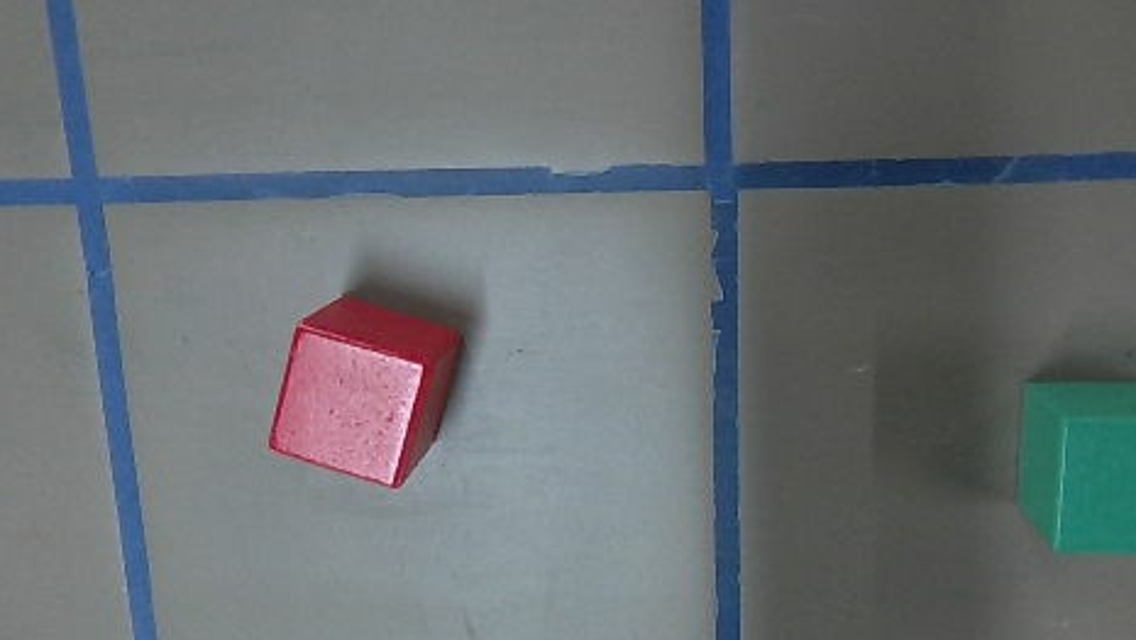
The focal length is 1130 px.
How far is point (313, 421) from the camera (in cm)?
39.3
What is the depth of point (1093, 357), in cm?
42.5
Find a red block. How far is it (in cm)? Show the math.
Pixel: (367, 374)
Edges: (340, 469), (387, 312)
Apparent span = sqrt((387 - 340)^2 + (469 - 312)^2) = 164 px
Actual span: about 6.1 cm
Depth = focal length * actual span / apparent span = 1130 * 6.1 / 164 = 42.0 cm
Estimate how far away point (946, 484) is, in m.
0.44
